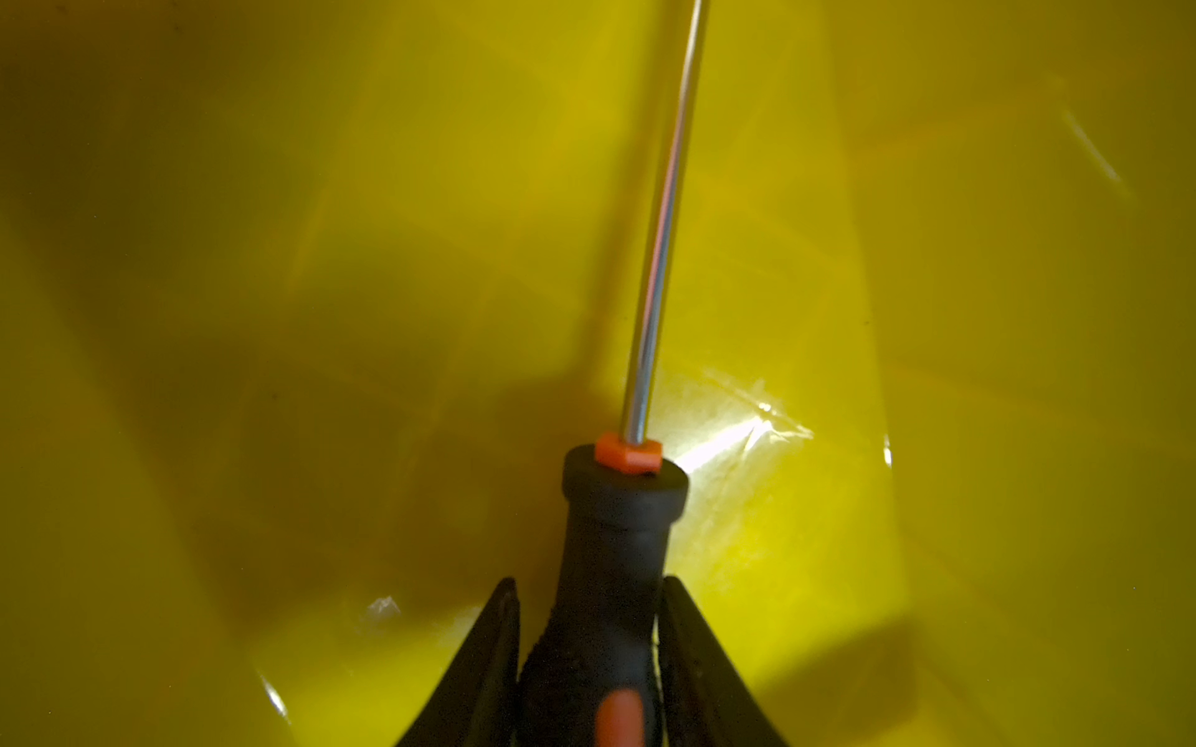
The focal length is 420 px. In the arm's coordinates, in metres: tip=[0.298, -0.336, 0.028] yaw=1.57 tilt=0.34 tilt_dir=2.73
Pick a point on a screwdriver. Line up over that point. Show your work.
Screwdriver: at (592, 662)
Where the gripper would land: (584, 604)
Error right in the image ≈ -0.002 m
Error up in the image ≈ 0.005 m, after correcting for the viewing angle (in raw pixels, the point is below the landing spot)
Image right, in the arm's axes = (cos(yaw), sin(yaw)) = (cos(1.57), sin(1.57)) = (0.001, 1.000)
Image up, in the arm's axes = (-sin(yaw), cos(yaw)) = (-1.000, 0.001)
Move = error right × image right + error up × image up = -0.002 × (0.001, 1.000) + 0.005 × (-1.000, 0.001) = (-0.005, -0.002) m
Goal = tip + move = (0.298, -0.336) + (-0.005, -0.002) = (0.293, -0.338) m
Length of the move = √((-0.005)² + (-0.002)²) = 0.005 m
Lined up already (within 0.02 m)? 0.005 < 0.02, so yes
